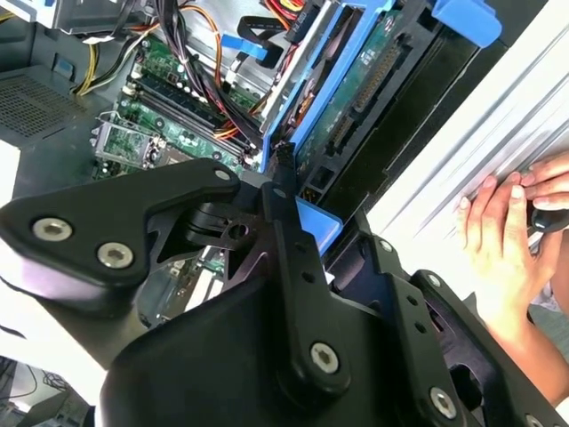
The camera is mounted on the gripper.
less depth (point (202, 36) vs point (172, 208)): point (172, 208)
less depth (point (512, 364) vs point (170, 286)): point (512, 364)
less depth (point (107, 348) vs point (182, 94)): point (107, 348)
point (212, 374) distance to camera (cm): 5.9
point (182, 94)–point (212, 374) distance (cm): 37.0
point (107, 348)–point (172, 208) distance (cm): 3.7
